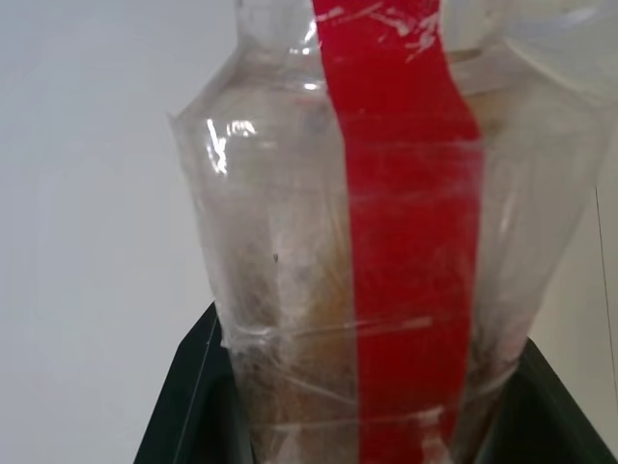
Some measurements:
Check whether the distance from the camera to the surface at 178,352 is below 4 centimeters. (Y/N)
N
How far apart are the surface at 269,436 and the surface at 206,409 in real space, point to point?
Around 1.6 centimeters
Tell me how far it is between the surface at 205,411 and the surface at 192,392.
Around 0.4 centimeters
